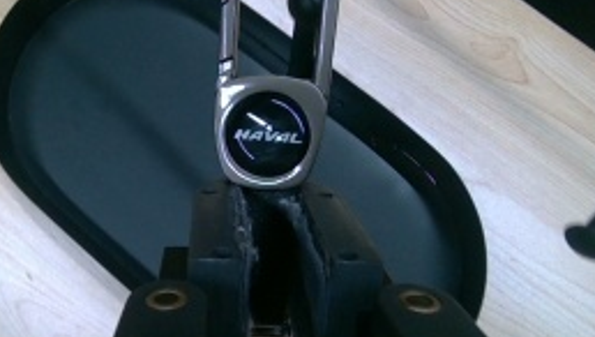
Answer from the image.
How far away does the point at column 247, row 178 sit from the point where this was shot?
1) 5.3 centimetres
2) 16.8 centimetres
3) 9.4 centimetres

3

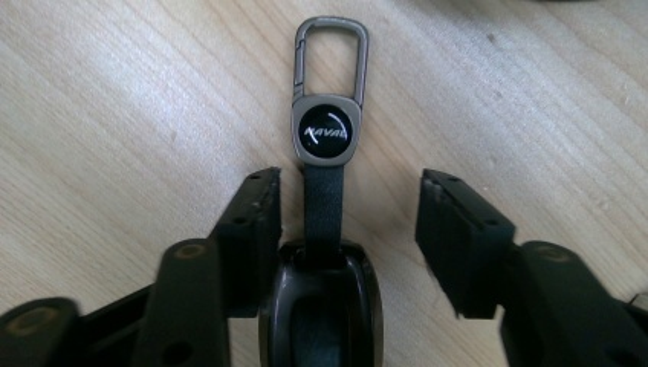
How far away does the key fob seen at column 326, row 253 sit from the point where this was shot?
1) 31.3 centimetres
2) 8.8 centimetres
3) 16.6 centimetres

2

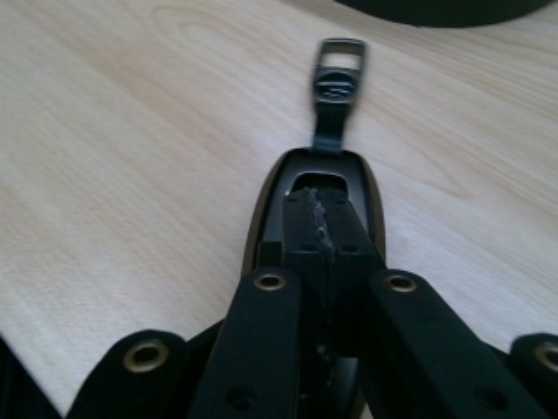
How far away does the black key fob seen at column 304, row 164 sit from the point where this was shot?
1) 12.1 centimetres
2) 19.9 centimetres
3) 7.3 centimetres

1

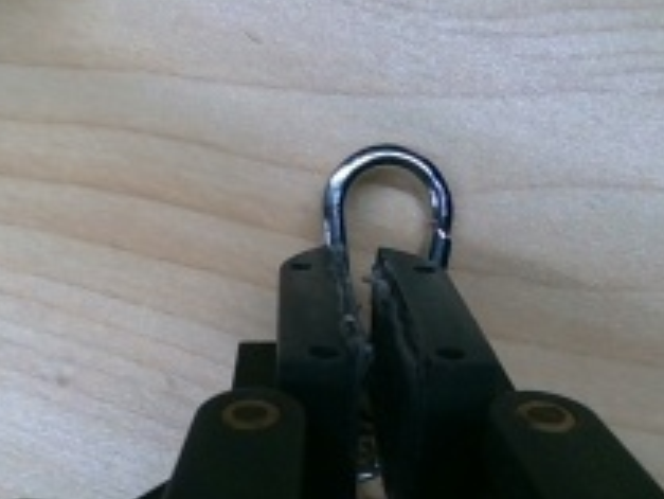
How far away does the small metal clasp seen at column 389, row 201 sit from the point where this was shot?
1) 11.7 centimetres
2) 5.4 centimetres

1

